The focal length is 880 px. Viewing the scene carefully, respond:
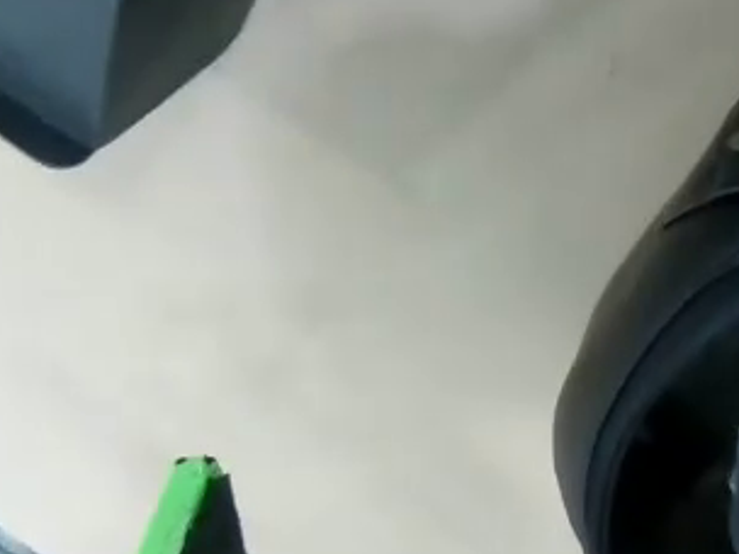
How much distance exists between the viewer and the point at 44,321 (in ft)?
1.092

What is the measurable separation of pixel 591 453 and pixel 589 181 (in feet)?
0.277

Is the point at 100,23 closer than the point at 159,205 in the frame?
Yes

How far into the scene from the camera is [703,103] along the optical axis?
0.209 metres

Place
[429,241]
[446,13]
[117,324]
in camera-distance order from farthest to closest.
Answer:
1. [117,324]
2. [429,241]
3. [446,13]

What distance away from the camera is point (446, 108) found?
0.767 ft

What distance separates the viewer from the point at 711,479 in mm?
180

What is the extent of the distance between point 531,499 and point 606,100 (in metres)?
0.146

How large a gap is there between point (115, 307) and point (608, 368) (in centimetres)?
20.1

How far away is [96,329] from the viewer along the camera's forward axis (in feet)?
1.061

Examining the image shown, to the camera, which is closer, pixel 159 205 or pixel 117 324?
pixel 159 205

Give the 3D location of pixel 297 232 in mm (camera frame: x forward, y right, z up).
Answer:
(270, -22, 14)

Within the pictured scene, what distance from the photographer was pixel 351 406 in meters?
0.300

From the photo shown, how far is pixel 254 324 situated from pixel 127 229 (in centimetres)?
5.4

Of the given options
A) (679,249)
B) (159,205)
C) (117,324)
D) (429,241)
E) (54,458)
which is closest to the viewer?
(679,249)

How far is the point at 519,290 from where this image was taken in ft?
0.838

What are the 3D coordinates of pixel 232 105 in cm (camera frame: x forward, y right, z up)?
(25.5, -4.1, 5.0)

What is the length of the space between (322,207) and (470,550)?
14.5cm

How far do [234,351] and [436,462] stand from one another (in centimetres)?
8.0

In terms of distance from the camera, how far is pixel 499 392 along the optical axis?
0.277m

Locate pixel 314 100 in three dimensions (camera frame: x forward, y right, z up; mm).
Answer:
(246, -16, 50)

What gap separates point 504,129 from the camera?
23.2cm

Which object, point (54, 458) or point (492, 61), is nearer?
point (492, 61)
